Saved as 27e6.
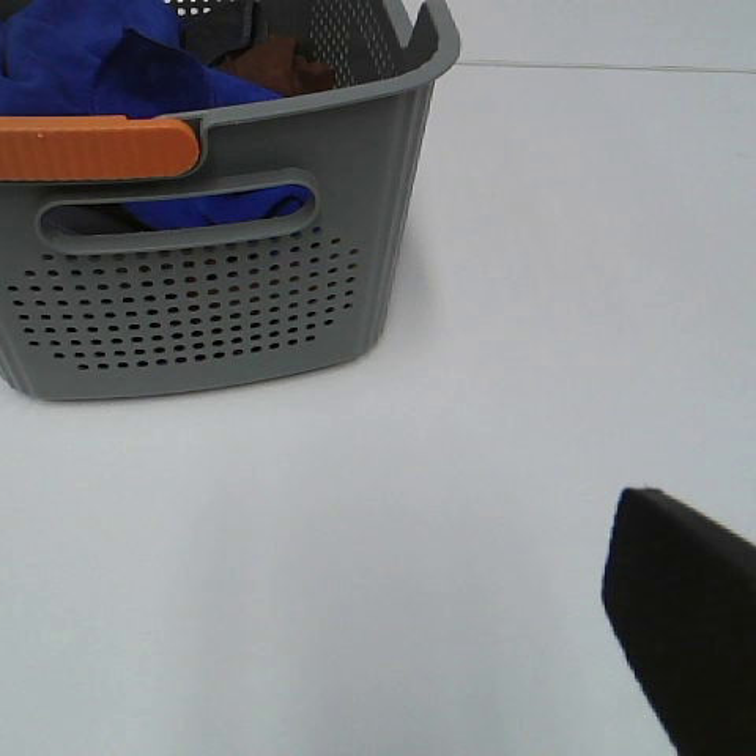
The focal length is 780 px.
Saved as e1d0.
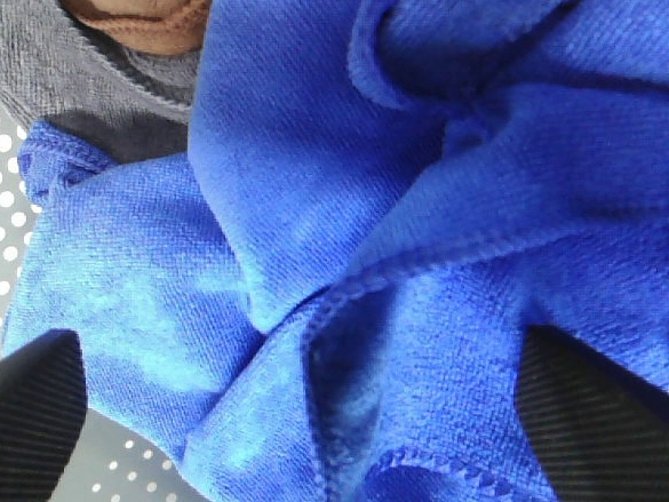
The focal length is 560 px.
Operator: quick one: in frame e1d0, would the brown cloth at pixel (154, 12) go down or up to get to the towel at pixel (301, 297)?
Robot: down
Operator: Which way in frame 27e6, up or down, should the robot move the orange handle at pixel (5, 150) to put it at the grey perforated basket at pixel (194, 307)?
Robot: down
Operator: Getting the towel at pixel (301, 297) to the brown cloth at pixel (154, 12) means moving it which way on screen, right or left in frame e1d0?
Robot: left
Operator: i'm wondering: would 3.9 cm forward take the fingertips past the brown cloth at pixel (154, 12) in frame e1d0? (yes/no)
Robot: no
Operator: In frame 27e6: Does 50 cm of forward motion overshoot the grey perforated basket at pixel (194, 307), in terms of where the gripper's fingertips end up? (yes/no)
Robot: yes
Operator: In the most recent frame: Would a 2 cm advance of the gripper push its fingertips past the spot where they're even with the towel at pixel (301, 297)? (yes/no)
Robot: no
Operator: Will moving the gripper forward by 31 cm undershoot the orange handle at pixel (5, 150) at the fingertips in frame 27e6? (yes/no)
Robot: no
